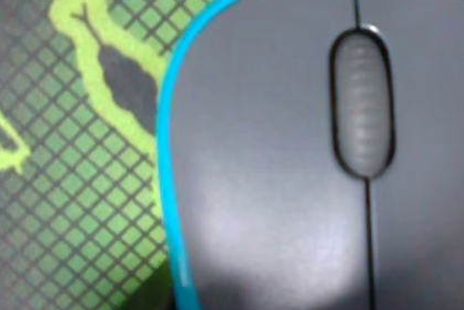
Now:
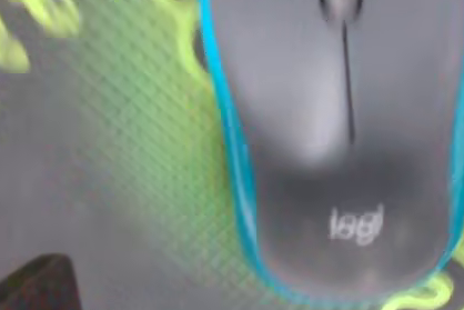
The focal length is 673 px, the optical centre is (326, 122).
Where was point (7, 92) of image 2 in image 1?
out of view
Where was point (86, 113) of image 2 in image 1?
[24, 270]
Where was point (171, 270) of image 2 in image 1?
out of view
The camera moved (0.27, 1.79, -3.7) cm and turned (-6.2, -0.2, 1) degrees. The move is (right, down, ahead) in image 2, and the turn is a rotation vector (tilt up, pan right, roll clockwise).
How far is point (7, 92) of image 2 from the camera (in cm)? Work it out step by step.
In image 1: out of view, so can't triangulate
Depth ≈ 17.3 cm
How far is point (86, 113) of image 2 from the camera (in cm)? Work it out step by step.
In image 1: (24, 270)
Lens distortion: small
Corrected for the turn = (24, 270) rotated by (6.2, 0.2, -1) degrees = (34, 200)
Shift in y = 200 − 113 = 87 px
Pixels from centre = 200 − 122 = 78 px
Depth = (focal length × move down − pixels from centre × move ahead) ÷ shift = (673 × 1.79 − 78 × (-3.7)) ÷ 87 = (1204.67 − (-288.6)) ÷ 87 = 1493.27 ÷ 87 = 17.2 cm
